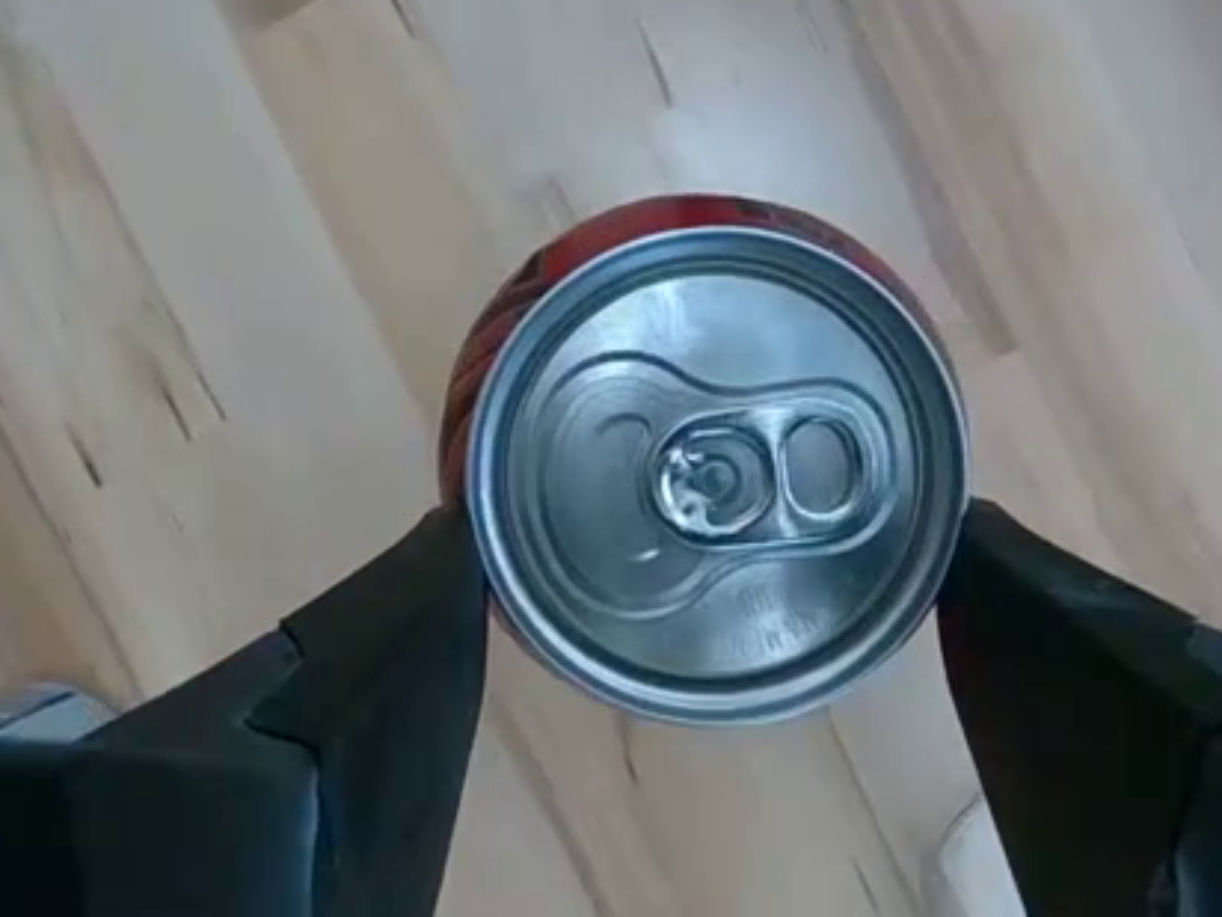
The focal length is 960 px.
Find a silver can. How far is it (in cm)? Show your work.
Pixel: (722, 437)
Edge pixels: (467, 473), (965, 473)
Apparent size = 965 - 467 = 498 px
Physical size ≈ 5.1 cm
Depth = focal length * physical size / apparent size = 960 * 5.1 / 498 = 9.8 cm
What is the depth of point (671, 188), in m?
0.22
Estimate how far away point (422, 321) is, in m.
0.23
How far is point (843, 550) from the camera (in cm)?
9.9
